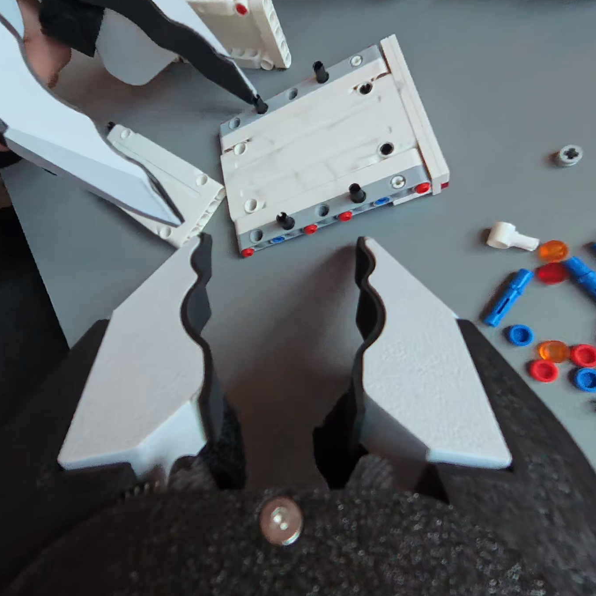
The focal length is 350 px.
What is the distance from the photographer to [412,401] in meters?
0.073

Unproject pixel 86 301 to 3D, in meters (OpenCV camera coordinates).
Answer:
(-0.117, 0.001, 0.191)

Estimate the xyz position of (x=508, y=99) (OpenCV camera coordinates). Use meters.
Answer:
(0.090, -0.087, 0.150)

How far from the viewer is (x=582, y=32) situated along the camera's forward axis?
14.6cm

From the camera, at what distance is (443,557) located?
0.049 m

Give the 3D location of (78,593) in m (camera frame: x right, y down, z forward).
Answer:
(-0.027, 0.035, 0.045)

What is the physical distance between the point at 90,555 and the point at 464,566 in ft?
0.158

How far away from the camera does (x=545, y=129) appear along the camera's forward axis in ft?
0.472

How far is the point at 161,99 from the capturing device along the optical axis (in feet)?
0.666

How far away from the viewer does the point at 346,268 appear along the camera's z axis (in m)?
0.156

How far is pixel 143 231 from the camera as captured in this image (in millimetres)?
190

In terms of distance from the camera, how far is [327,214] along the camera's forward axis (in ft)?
0.499

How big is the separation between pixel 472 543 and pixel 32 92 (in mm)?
165

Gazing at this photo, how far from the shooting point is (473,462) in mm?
64

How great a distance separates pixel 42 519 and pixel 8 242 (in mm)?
266
